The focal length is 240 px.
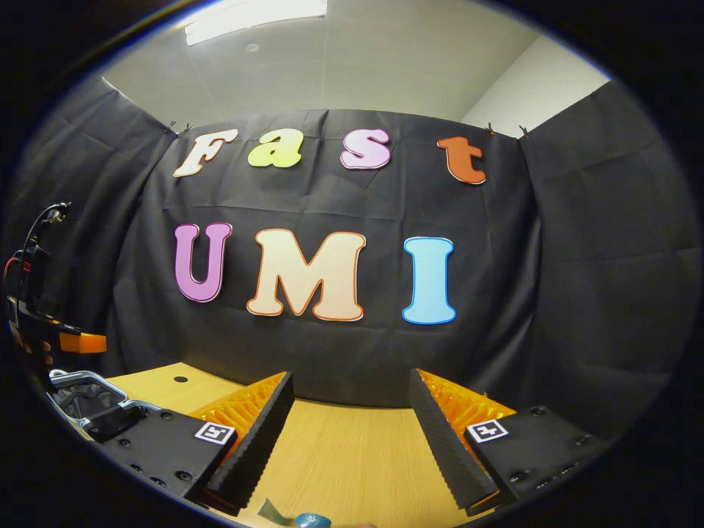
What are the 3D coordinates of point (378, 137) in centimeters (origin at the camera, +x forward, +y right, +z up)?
(86.5, 10.9, 60.8)

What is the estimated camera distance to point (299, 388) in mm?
670

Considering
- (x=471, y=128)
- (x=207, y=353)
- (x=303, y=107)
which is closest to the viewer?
(x=207, y=353)

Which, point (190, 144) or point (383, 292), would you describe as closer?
point (383, 292)

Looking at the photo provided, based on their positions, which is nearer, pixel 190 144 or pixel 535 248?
pixel 535 248

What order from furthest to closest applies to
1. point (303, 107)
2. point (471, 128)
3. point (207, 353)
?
point (303, 107) > point (471, 128) > point (207, 353)

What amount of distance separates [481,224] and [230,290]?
922 mm

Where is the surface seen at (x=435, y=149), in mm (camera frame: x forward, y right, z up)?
(839, 346, 543)

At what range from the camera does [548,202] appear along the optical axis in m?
0.68

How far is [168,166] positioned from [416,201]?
123.1 cm

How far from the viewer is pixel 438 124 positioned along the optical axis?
0.88 metres

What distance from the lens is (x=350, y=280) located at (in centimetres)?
73.7

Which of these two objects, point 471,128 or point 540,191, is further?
point 471,128

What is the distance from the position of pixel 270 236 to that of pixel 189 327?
499 millimetres

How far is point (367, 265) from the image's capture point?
0.75 m

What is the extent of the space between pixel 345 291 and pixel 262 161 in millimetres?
680

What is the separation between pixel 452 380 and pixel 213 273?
92.7cm

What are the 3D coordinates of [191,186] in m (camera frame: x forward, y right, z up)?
(0.809, -0.700, 0.390)

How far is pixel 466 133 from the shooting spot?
85.8 centimetres

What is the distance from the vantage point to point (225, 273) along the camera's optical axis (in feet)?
2.41

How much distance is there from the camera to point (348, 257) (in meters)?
0.75

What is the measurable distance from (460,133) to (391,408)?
4.331 feet

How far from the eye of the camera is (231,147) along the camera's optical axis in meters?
0.86
